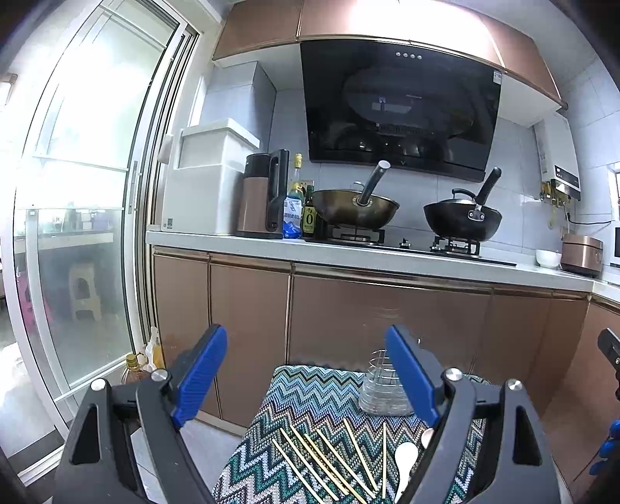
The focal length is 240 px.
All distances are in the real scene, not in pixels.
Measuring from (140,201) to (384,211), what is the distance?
3.287 ft

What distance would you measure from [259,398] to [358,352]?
382 mm

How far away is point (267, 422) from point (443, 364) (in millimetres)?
503

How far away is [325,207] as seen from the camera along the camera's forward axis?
0.793 meters

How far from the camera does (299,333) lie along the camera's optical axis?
24.99 inches

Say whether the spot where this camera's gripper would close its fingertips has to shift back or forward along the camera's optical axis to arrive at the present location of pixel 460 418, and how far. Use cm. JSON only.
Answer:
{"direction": "back", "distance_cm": 8.1}

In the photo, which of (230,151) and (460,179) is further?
(460,179)

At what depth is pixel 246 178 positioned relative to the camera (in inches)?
26.32

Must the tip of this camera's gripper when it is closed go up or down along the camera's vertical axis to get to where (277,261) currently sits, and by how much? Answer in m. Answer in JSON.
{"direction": "up", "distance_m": 0.033}

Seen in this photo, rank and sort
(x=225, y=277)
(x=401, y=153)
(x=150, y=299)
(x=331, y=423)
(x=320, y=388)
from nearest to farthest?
1. (x=331, y=423)
2. (x=320, y=388)
3. (x=225, y=277)
4. (x=150, y=299)
5. (x=401, y=153)

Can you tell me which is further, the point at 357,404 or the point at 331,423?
the point at 357,404

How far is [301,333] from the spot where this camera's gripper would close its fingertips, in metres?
0.529

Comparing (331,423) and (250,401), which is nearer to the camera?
(331,423)

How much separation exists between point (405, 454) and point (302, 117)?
1399mm

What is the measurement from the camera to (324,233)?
3.491 feet

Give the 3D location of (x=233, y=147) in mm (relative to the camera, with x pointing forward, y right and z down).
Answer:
(678, -236, -364)

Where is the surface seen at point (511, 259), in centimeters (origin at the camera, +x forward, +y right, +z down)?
(95.3, 113.0, -0.8)

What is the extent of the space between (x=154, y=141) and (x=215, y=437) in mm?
1313

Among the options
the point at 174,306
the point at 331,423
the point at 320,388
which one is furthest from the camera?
the point at 174,306

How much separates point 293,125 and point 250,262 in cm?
88.5

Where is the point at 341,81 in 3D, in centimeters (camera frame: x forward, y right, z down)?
(75.0, 14.0, -71.7)

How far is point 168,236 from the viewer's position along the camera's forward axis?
2.257 feet

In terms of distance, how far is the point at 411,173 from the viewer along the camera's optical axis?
1037mm

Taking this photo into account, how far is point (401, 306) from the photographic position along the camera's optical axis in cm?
56.7

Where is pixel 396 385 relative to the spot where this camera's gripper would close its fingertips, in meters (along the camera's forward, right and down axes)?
(0.280, 0.182, 0.218)

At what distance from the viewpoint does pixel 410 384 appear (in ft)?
0.272

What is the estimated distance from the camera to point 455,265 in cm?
51.7
